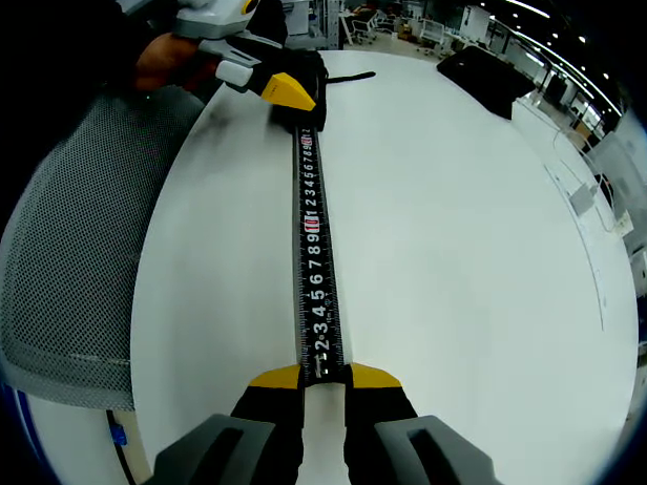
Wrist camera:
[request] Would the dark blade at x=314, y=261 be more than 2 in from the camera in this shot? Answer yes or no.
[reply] Yes
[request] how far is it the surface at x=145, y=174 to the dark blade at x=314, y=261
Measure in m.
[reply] About 0.239 m
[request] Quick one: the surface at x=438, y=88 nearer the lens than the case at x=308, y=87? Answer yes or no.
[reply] No
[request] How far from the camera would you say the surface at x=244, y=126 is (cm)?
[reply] About 23.4 cm
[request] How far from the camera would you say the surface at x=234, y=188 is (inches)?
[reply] About 7.3 in
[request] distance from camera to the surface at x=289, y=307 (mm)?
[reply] About 139 mm
